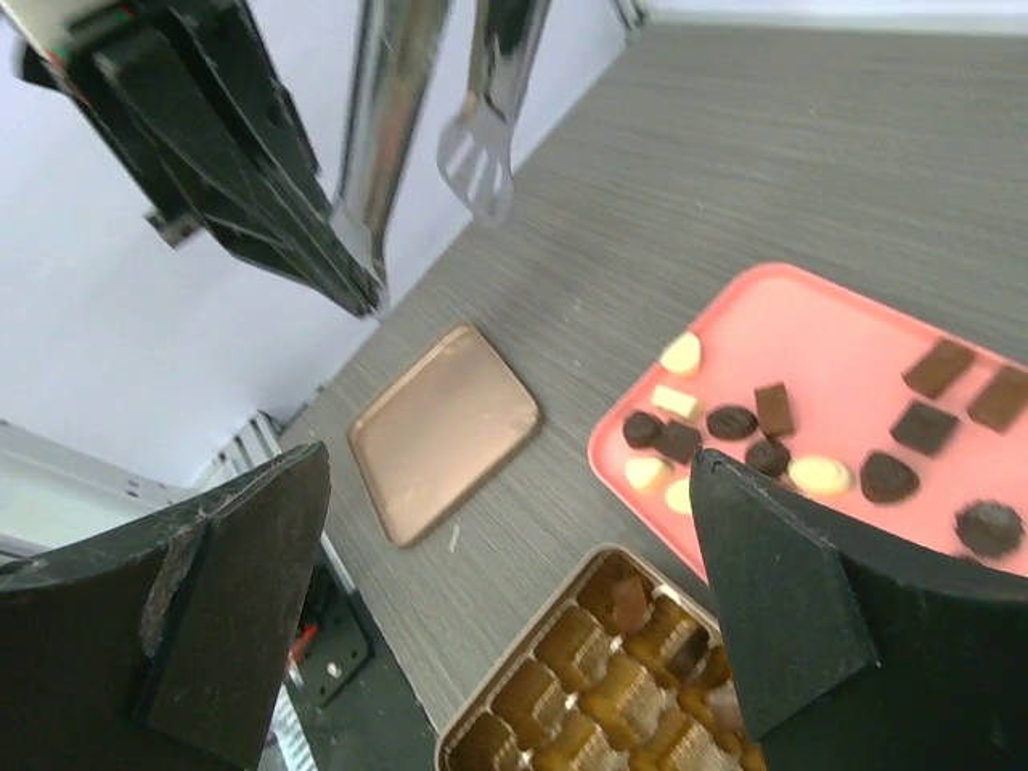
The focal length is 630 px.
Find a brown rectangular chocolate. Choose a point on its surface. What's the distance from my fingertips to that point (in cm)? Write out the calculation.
Where the fingertips would meet: pixel (504, 460), depth ≈ 14.9 cm
Brown rectangular chocolate: pixel (948, 360), depth ≈ 38.8 cm
Forward = object depth - fingertip depth = 38.8 - 14.9 = 23.9 cm
Right of the fingertips ≈ 27.2 cm
Down from the fingertips ≈ -3.3 cm
Distance = √(forward² + right² + down²) = √(23.9² + 27.2² + (-3.3)²) = 36.4 cm
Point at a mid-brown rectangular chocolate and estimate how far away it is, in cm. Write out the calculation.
Location: (773, 400)
Edge pixels: (768, 386), (779, 435)
Apparent span = √((779 - 768)² + (435 - 386)²) = 50 px
Real span ≈ 3.5 cm
Depth = focal length × real span / apparent span = 630 × 3.5 / 50 = 44.1 cm
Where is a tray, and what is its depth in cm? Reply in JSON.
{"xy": [783, 325], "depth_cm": 47.0}
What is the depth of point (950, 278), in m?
0.423
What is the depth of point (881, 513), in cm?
37.3
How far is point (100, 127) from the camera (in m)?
0.226
